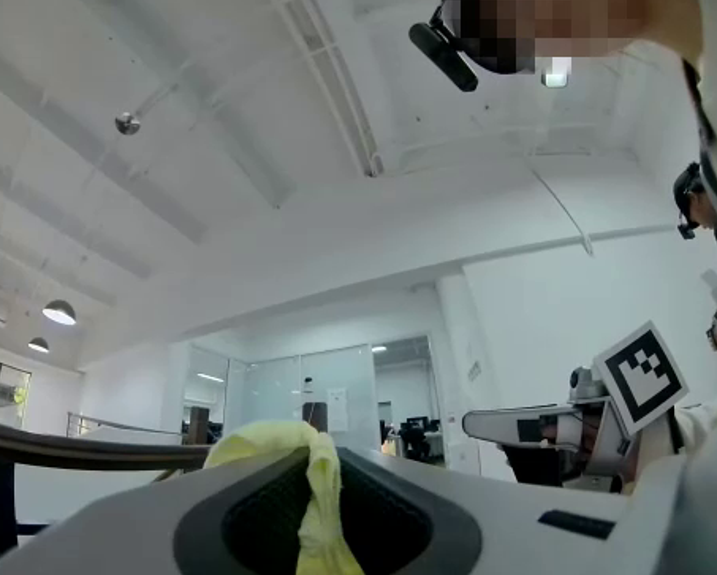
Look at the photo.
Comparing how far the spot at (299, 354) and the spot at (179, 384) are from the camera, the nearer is the spot at (179, 384).
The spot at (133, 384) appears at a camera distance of nine feet.
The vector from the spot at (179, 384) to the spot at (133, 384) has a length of three feet.
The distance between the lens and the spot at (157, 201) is eight feet.
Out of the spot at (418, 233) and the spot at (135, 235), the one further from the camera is the spot at (135, 235).
